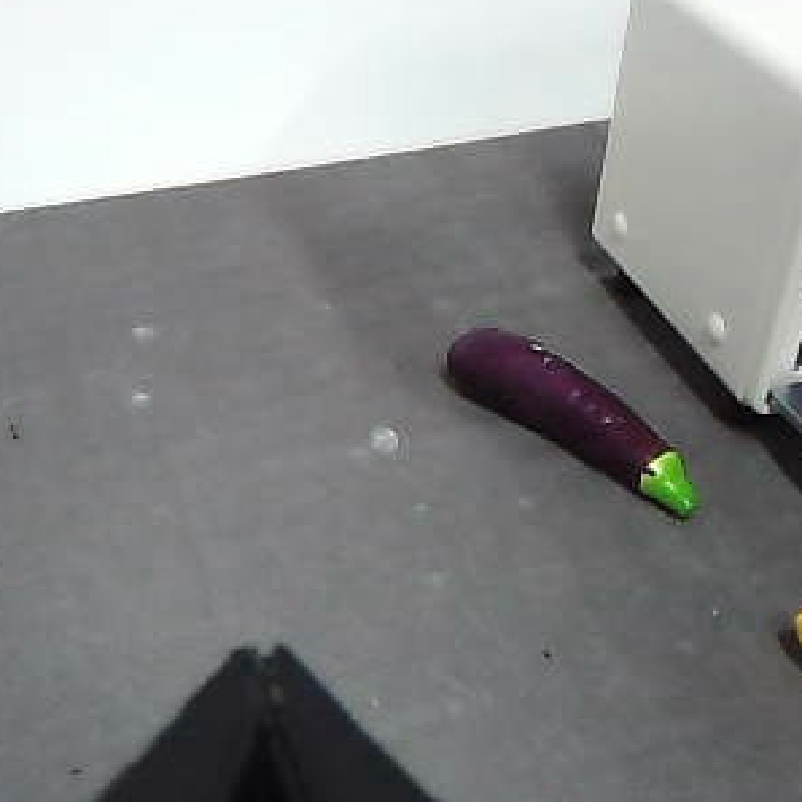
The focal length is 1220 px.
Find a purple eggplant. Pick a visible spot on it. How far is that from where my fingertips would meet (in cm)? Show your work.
Where the fingertips would meet: pixel (269, 733), depth ≈ 12.3 cm
Purple eggplant: pixel (499, 370), depth ≈ 67.9 cm
Ahead = object depth − fingertip depth = 67.9 − 12.3 = 55.6 cm
Right of the fingertips ≈ 13.2 cm
Down from the fingertips ≈ -6.9 cm
Total distance = √(ahead² + right² + down²) = √(55.6² + 13.2² + (-6.9)²) = 57.6 cm
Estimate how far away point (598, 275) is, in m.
0.808
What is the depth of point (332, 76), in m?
0.915
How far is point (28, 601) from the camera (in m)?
0.591
